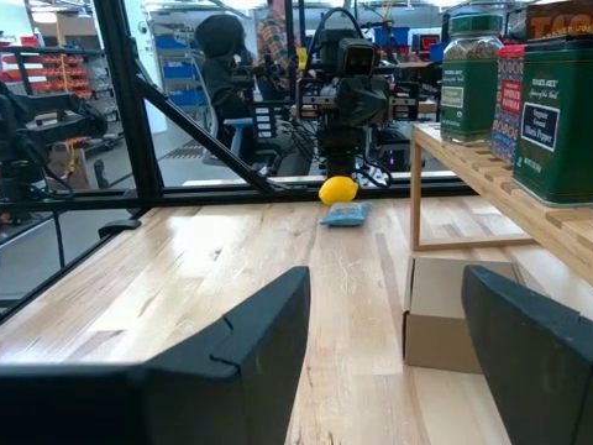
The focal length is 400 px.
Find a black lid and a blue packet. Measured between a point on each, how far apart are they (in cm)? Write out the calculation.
Black lid: pixel (578, 41), depth ~ 18.2 cm
Blue packet: pixel (347, 214), depth ~ 64.3 cm
Offset across the image ~ 13.0 cm
Depth offset = 64.3 - 18.2 = 46.1 cm
Straight-line distance = sqrt(offset across the image**2 + depth offset**2) = sqrt(13.0**2 + 46.1**2) = 47.9 cm
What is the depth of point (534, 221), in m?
0.212
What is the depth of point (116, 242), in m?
0.609
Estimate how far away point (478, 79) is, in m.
0.338
